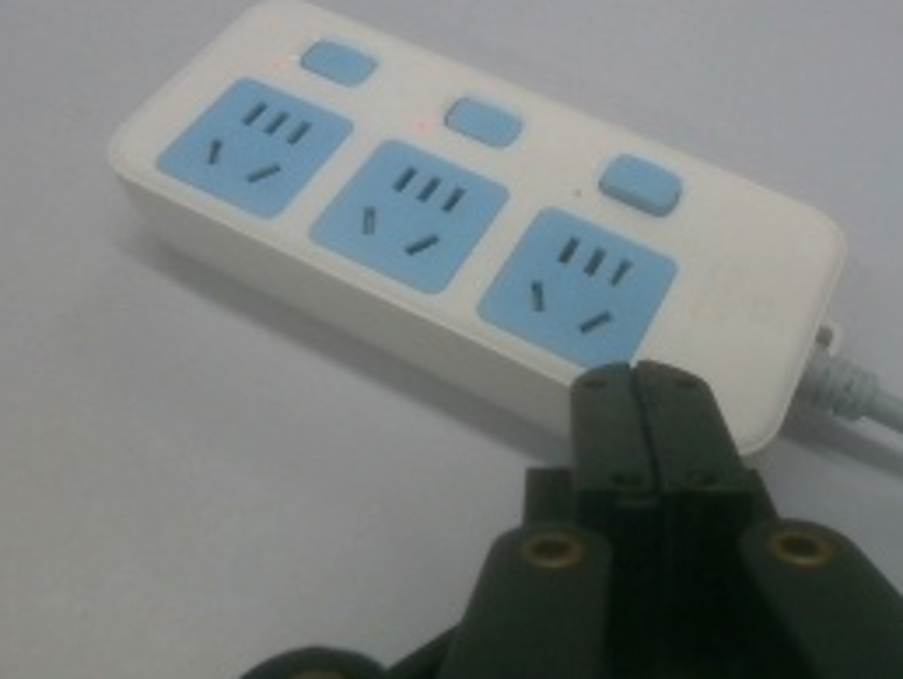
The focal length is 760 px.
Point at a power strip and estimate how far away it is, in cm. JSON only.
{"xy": [470, 225], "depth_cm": 17.1}
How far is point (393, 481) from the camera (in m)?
0.174
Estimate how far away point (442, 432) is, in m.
0.180
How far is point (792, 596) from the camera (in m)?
0.065
